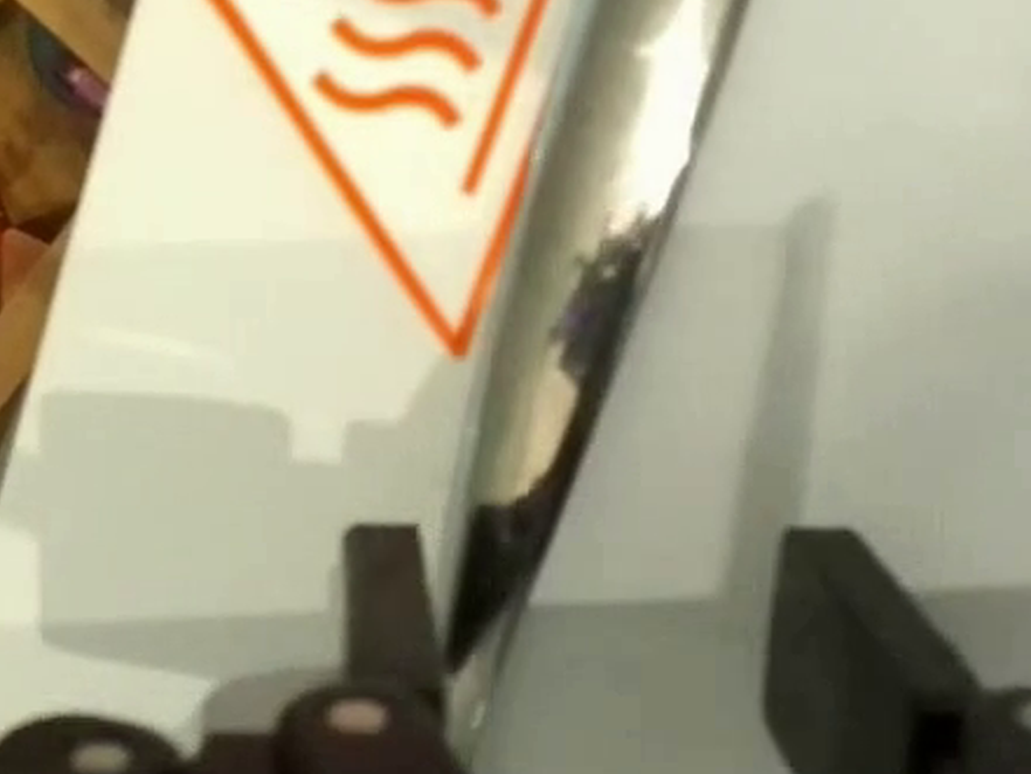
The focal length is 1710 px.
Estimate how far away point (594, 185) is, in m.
0.17
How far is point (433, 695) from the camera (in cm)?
13.4
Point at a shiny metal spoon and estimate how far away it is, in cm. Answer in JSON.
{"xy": [644, 73], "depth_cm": 16.7}
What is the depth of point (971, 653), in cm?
17.1
